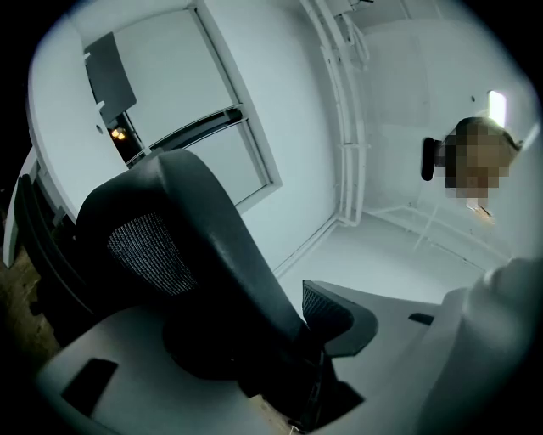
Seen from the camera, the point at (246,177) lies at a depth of four feet.
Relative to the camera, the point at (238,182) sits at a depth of four feet.
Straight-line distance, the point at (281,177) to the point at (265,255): three feet.
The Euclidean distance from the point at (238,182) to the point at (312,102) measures four feet.
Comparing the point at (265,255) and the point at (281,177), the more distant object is the point at (265,255).
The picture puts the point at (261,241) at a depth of five feet.
